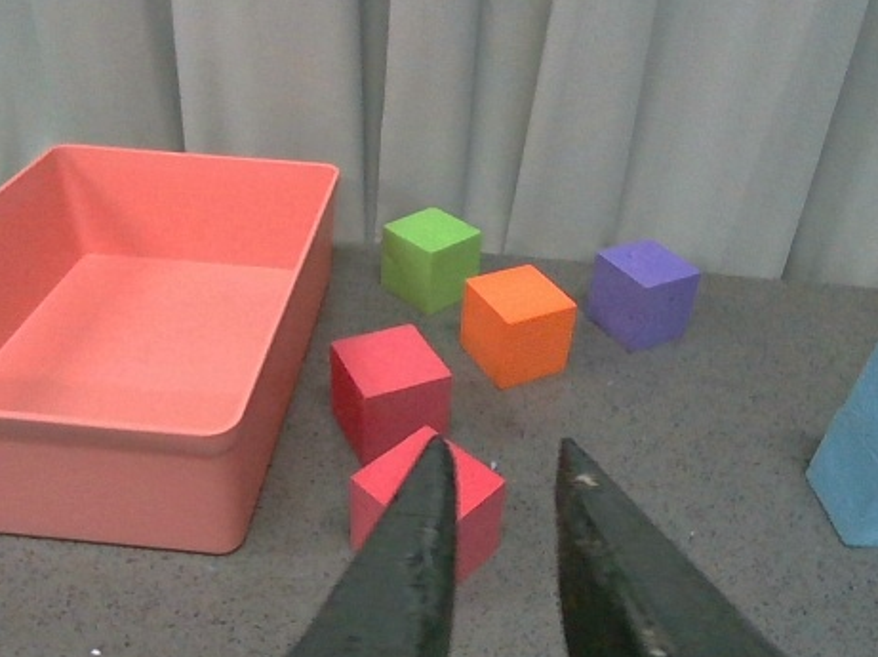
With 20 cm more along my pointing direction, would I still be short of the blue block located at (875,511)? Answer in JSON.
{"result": true}
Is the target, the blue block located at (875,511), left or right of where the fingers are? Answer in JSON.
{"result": "right"}
